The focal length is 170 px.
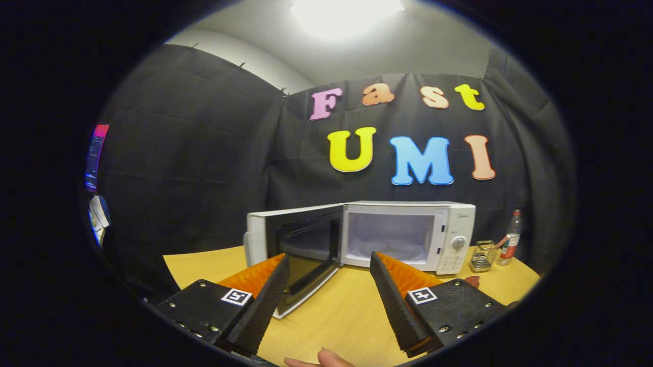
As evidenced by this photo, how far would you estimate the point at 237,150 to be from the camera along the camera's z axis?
951mm

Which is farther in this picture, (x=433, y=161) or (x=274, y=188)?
(x=274, y=188)

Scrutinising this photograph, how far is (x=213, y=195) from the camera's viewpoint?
807mm

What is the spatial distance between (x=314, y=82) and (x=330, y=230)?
317.8 centimetres

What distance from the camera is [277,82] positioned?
1.799 m

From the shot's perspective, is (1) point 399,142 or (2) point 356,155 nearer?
(1) point 399,142

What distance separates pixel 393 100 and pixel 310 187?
85.8 centimetres

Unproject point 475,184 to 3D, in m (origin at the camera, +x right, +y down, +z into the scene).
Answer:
(0.743, -0.035, 0.629)

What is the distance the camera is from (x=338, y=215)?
0.453m

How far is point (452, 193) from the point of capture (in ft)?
2.248

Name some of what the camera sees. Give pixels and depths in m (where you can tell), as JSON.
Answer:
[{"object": "microwave", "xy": [407, 234]}, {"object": "clear bottle", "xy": [510, 244]}, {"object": "round dial", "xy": [458, 243], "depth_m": 0.312}, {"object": "small wire basket", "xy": [482, 256]}, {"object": "wooden table", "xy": [342, 315]}]

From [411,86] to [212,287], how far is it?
1333mm

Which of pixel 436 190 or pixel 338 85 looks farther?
pixel 338 85

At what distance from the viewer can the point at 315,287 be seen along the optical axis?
334 millimetres

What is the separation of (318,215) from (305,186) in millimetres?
727

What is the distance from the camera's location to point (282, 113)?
124.5 cm

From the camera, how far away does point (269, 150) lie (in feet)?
3.792

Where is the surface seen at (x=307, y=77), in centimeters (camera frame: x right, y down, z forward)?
(-44.1, -232.4, 233.7)
